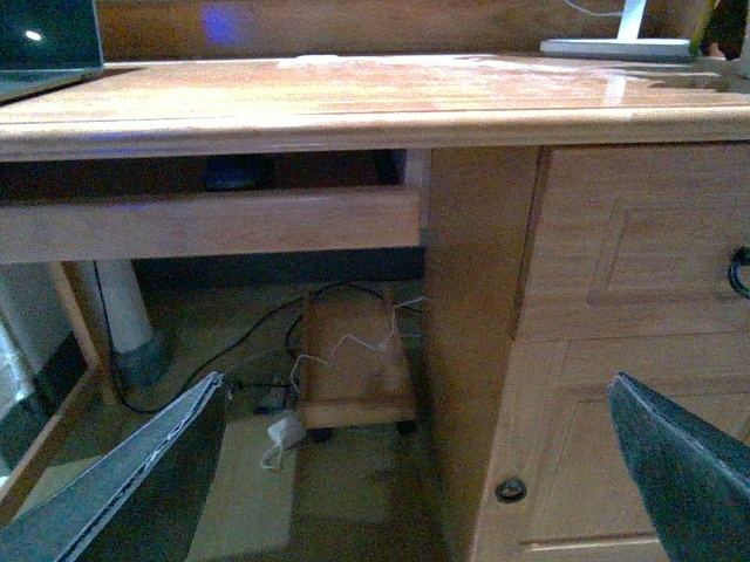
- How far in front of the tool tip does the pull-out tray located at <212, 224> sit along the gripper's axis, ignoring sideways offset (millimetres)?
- 259 mm
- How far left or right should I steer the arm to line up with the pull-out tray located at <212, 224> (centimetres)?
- left 13.5 cm
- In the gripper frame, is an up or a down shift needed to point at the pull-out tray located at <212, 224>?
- down
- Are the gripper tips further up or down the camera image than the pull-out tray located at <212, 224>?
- down
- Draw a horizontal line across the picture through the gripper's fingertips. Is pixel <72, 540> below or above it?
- below
